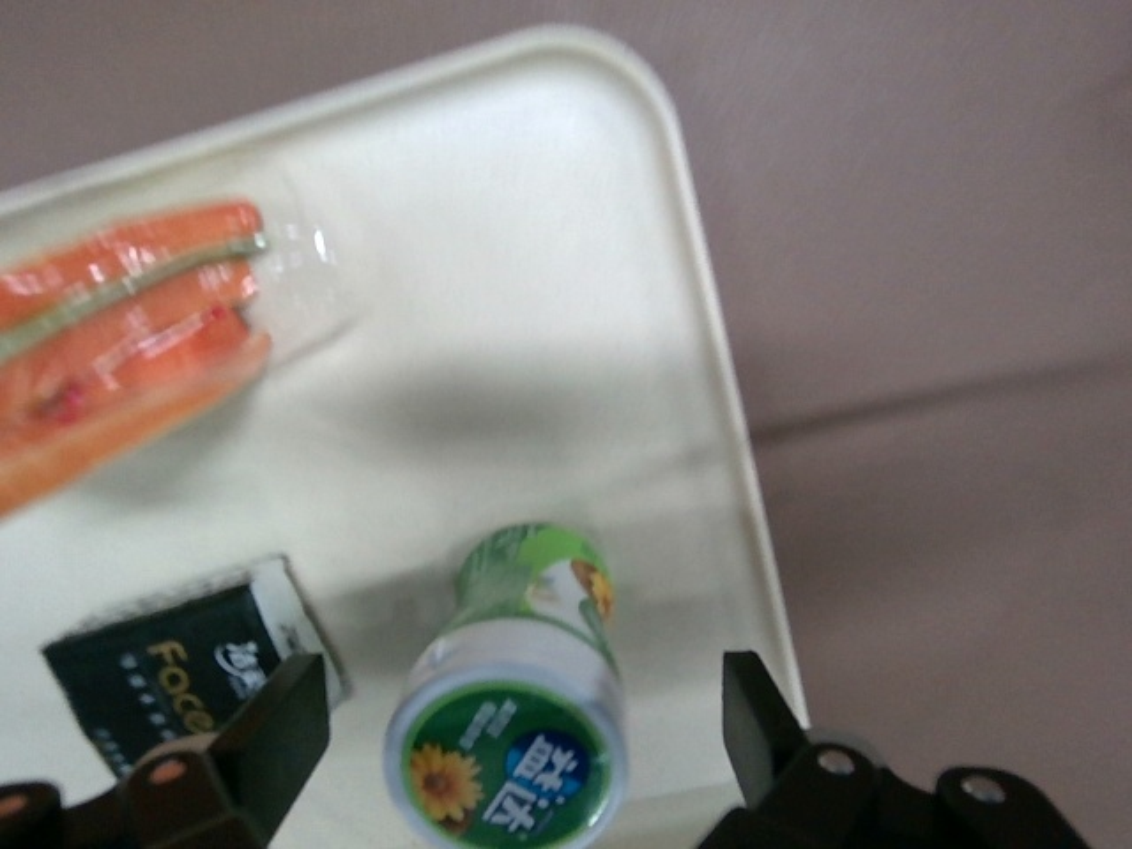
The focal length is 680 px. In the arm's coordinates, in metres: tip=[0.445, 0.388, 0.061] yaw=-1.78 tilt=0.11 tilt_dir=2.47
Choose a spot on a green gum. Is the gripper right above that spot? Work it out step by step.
Green gum: pixel (512, 743)
Where the gripper would land: (530, 659)
Gap right in the picture ~ -0.003 m
Gap up in the picture ~ -0.011 m
Picture right, in the arm's axes = (cos(yaw), sin(yaw)) = (cos(-1.78), sin(-1.78)) = (-0.208, -0.978)
Picture up, in the arm's axes = (-sin(yaw), cos(yaw)) = (0.978, -0.208)
Move = gap right * picture right + gap up * picture up = -0.003 * (-0.208, -0.978) + (-0.011) * (0.978, -0.208) = (-0.010, 0.005) m
Goal = tip + move = (0.445, 0.388) + (-0.010, 0.005) = (0.435, 0.393) m
Distance to move = sqrt((-0.010)**2 + 0.005**2) = 0.011 m
Lined up (within 0.02 m)? 0.011 < 0.02, so yes
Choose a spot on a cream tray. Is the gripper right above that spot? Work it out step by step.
Cream tray: pixel (529, 264)
Where the gripper would land: (530, 659)
Gap right in the picture ~ -0.004 m
Gap up in the picture ~ 0.088 m
Picture right, in the arm's axes = (cos(yaw), sin(yaw)) = (cos(-1.78), sin(-1.78)) = (-0.208, -0.978)
Picture up, in the arm's axes = (-sin(yaw), cos(yaw)) = (0.978, -0.208)
Move = gap right * picture right + gap up * picture up = -0.004 * (-0.208, -0.978) + 0.088 * (0.978, -0.208) = (0.087, -0.014) m
Goal = tip + move = (0.445, 0.388) + (0.087, -0.014) = (0.532, 0.374) m
Distance to move = sqrt(0.087**2 + (-0.014)**2) = 0.088 m
Lined up (within 0.02 m)? 0.088 >= 0.02, so no
